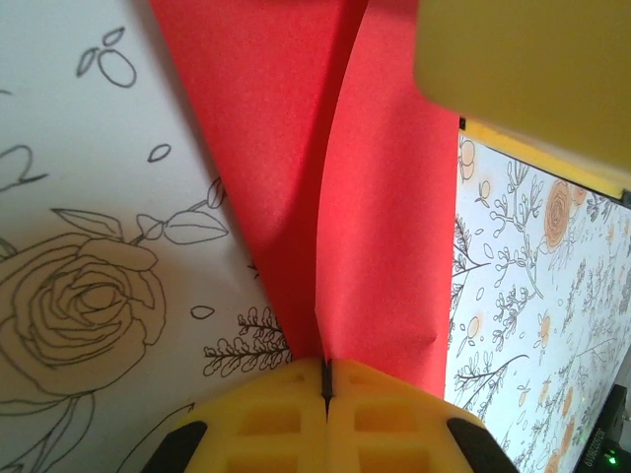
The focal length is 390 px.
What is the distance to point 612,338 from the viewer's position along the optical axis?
0.37 meters

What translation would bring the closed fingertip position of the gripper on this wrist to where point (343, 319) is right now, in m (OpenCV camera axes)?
(0.004, -0.014, 0.002)

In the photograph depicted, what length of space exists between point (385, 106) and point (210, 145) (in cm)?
4.3

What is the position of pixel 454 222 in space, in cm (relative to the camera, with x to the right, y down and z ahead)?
(4.2, -0.5, 12.0)

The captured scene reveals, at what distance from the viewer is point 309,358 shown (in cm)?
9.0

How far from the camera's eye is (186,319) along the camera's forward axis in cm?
7.1

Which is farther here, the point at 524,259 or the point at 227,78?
the point at 524,259

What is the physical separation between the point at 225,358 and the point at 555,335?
0.23m

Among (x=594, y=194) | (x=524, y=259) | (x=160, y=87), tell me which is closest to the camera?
(x=160, y=87)

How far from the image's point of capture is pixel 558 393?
0.26 meters

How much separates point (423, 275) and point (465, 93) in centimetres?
7.3

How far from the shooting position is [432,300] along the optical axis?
113mm

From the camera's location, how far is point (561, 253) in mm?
219

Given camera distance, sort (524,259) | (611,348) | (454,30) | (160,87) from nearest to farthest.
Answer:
1. (454,30)
2. (160,87)
3. (524,259)
4. (611,348)

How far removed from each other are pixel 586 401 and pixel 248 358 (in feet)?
1.18

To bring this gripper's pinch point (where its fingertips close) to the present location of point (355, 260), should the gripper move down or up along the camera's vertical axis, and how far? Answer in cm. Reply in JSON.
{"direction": "up", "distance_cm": 2.9}

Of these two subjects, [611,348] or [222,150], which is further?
[611,348]

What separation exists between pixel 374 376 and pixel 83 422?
0.05m

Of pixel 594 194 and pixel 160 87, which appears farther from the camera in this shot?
pixel 594 194

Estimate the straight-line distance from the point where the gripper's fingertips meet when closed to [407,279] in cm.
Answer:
3.4

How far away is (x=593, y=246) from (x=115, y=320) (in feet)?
0.99

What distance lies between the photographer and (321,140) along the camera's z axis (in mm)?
81

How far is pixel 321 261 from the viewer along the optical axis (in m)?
0.09

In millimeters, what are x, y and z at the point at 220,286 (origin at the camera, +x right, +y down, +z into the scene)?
(-19, 10, 75)

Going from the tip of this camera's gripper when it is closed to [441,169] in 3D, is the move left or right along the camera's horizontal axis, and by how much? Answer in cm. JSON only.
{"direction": "right", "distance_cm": 3.1}

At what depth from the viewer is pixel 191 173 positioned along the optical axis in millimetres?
68

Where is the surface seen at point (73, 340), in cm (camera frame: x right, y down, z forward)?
(-3.8, 1.6, 5.9)
